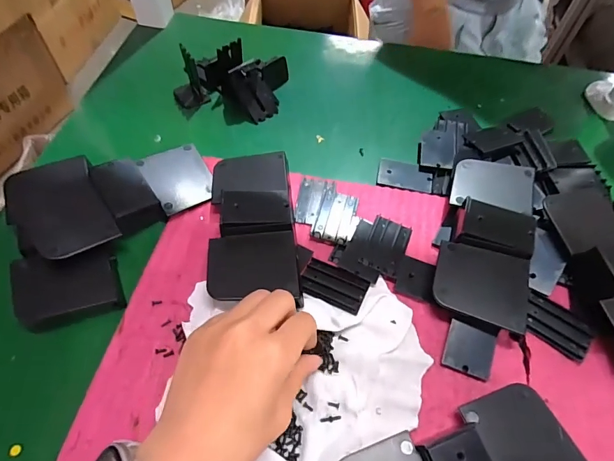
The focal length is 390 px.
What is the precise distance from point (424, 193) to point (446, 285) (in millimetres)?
115

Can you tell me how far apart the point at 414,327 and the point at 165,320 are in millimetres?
201

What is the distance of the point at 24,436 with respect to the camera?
0.353 m

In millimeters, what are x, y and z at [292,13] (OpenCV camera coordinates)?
(-40, -608, 1104)

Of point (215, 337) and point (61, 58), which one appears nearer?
point (215, 337)

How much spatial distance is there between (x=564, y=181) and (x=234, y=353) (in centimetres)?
36.2

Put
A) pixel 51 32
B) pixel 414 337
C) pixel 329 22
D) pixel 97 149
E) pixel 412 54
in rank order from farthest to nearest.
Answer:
pixel 51 32 → pixel 329 22 → pixel 412 54 → pixel 97 149 → pixel 414 337

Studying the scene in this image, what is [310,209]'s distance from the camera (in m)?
0.376

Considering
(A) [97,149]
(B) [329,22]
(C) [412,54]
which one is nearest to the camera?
(A) [97,149]

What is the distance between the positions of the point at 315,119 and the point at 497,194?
21.5 cm

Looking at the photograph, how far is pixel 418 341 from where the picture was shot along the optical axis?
0.314 m

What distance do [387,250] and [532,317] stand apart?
0.422 feet

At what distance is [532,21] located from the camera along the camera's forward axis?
70.9cm

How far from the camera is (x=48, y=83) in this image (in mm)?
1351

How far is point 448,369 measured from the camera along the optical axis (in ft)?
0.995

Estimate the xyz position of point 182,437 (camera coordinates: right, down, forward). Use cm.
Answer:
(-6.7, 11.2, 21.3)

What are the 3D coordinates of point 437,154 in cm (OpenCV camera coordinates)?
(13.9, -8.1, 41.8)

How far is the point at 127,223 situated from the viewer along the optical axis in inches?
13.36

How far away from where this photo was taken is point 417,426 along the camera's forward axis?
0.920 feet

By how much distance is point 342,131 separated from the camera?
1.467 ft

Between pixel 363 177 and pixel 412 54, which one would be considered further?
pixel 412 54

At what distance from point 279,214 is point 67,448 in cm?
22.1

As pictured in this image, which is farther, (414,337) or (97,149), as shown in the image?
(97,149)
